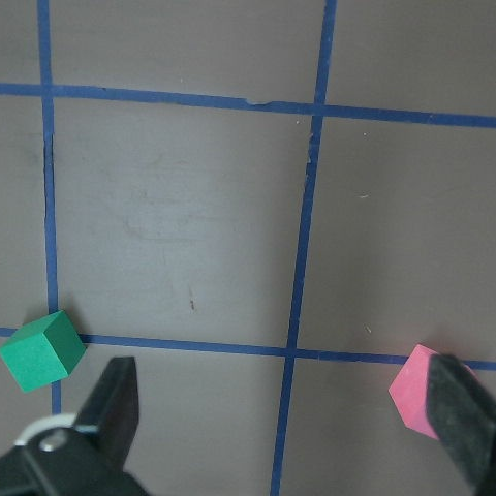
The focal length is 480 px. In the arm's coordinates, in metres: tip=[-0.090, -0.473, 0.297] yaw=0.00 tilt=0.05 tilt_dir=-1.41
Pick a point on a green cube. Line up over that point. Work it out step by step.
Green cube: pixel (44, 350)
Where the gripper would land: (263, 206)
Error right in the image ≈ -0.200 m
Error up in the image ≈ -0.119 m
Image right, in the arm's axes = (cos(yaw), sin(yaw)) = (cos(0.00), sin(0.00)) = (1.000, 0.000)
Image up, in the arm's axes = (-sin(yaw), cos(yaw)) = (0.000, 1.000)
Move = error right · image right + error up · image up = -0.200 · (1.000, 0.000) + (-0.119) · (0.000, 1.000) = (-0.200, -0.119) m
Target = tip + move = (-0.090, -0.473) + (-0.200, -0.119) = (-0.290, -0.592) m
Distance to move = √((-0.200)² + (-0.119)²) = 0.233 m
Lined up before moving (within 0.02 m)? 0.233 ≥ 0.02, so no
